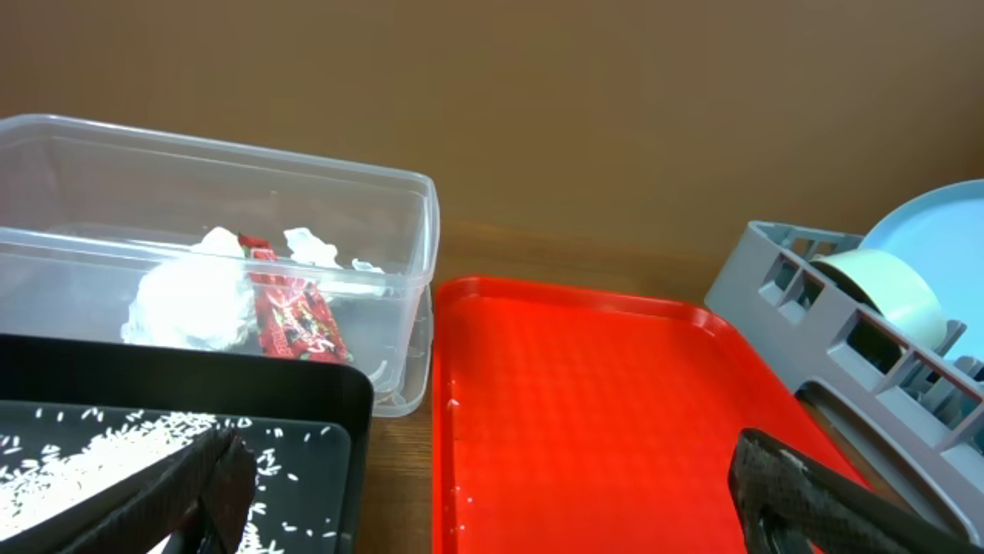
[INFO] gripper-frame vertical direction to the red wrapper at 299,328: down
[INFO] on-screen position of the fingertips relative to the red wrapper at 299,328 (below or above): below
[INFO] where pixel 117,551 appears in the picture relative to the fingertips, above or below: below
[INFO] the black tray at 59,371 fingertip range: 29.8 cm
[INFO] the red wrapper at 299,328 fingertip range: 21.9 cm
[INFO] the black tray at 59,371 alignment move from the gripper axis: 23.9 cm left and 9.4 cm down
